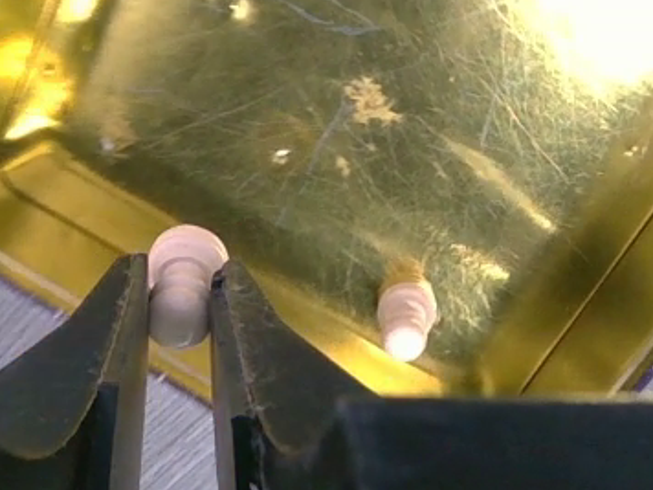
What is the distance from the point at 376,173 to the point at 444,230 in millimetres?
24

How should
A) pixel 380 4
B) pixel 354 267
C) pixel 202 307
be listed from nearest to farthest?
pixel 202 307
pixel 380 4
pixel 354 267

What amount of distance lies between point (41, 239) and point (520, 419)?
19.4cm

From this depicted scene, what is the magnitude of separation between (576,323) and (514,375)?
22 mm

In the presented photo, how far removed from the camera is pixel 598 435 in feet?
0.119

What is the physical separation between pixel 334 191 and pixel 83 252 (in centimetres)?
7.3

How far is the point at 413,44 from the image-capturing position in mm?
211

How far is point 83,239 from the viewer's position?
22.6cm

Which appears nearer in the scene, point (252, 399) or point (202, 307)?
point (252, 399)

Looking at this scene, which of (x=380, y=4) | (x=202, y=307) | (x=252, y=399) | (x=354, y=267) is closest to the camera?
(x=252, y=399)

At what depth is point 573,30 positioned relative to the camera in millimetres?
207

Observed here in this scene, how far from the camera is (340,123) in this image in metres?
0.218

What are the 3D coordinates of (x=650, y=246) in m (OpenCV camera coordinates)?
(0.079, 0.000, 0.215)

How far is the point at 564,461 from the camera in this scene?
3.5 centimetres

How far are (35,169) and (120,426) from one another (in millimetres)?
164

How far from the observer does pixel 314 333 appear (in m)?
0.236

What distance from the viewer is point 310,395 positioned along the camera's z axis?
0.278 ft

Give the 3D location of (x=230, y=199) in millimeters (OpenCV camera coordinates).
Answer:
(-28, -13, 228)

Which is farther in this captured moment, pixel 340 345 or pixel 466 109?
pixel 340 345

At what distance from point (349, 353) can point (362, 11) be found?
9.6 cm

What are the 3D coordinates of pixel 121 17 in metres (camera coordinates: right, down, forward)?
(-0.058, -0.064, 0.214)

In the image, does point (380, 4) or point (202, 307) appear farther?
point (380, 4)

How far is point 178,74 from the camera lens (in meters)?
0.218
